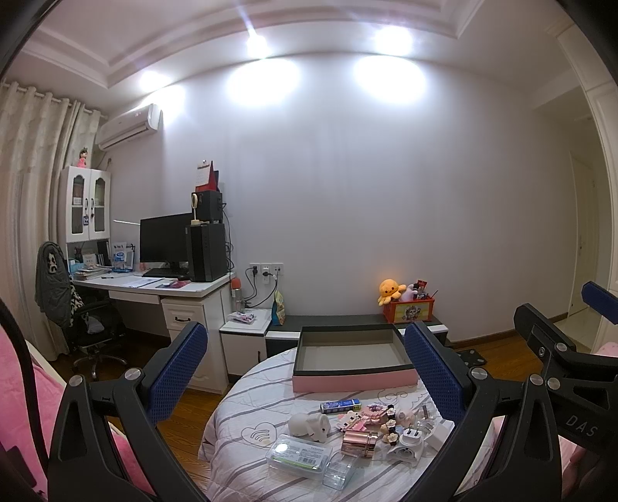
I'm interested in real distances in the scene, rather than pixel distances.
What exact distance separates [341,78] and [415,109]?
62.0cm

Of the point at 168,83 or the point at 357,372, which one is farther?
the point at 168,83

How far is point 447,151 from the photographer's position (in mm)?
1452

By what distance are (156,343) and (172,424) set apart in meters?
1.12

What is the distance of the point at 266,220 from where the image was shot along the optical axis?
1618mm

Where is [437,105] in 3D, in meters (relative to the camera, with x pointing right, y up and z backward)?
(1.075, 1.204, -1.416)

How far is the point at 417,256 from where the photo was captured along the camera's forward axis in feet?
5.10

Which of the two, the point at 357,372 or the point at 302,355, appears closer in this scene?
the point at 357,372

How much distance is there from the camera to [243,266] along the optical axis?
1667 millimetres

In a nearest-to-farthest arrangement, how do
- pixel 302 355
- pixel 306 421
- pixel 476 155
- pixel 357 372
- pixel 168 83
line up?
1. pixel 306 421
2. pixel 357 372
3. pixel 302 355
4. pixel 476 155
5. pixel 168 83

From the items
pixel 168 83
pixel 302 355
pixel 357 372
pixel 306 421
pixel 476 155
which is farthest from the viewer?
pixel 168 83

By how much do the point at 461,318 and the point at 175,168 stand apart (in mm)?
2628

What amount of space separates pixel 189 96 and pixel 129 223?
127.4 cm

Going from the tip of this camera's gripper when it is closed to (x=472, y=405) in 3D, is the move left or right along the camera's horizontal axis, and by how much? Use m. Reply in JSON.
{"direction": "right", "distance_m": 0.052}

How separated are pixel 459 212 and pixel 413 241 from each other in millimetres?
457

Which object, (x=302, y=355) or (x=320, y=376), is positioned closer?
(x=320, y=376)

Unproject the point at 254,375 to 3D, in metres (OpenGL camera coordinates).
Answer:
(-0.114, -0.281, -0.494)

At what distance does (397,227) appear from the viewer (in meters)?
1.54

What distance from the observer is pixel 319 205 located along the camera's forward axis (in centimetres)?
157.7

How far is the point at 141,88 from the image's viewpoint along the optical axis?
4.816 ft

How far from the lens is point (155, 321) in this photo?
1862 mm

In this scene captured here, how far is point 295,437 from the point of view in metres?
0.31

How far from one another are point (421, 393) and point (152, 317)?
2246 mm

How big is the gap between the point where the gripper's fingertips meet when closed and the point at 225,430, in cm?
35.2

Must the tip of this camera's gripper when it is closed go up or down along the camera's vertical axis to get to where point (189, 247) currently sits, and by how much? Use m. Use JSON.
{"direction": "up", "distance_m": 0.079}

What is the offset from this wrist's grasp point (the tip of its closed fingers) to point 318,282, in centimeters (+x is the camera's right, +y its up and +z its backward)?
(9.9, -16.0, -150.1)

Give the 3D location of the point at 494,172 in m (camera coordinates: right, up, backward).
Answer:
(1.596, 0.689, -1.418)
